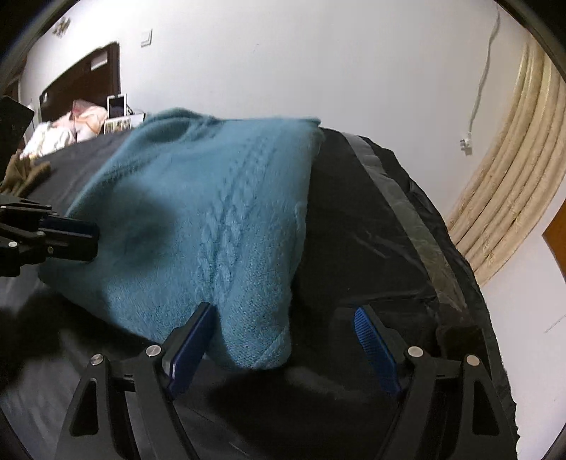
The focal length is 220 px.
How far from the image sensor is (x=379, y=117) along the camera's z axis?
67.8 cm

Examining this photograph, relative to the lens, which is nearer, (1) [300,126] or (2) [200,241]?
(2) [200,241]

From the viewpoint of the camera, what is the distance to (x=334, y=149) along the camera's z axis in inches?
14.20

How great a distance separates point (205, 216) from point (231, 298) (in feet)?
0.180

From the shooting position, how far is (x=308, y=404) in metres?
0.109

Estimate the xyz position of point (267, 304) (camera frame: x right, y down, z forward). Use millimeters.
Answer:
(-9, 27, 108)

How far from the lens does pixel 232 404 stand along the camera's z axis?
0.338ft

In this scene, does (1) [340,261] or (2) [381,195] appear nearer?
(1) [340,261]

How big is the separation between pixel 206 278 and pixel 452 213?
1.125 m

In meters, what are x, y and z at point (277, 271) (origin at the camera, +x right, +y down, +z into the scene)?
(-0.004, 0.012, 0.117)

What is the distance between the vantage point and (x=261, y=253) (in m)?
0.120

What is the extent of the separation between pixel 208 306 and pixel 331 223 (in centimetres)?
15.6

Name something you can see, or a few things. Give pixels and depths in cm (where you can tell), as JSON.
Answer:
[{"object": "ribbed curtain", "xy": [513, 184]}, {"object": "black glossy sheet-covered worktop", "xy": [371, 230], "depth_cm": 22.3}]

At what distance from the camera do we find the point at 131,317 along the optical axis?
0.109 metres

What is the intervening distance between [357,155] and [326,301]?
307 mm

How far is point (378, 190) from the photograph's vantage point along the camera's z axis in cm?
28.3

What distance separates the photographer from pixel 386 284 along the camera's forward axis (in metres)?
0.177
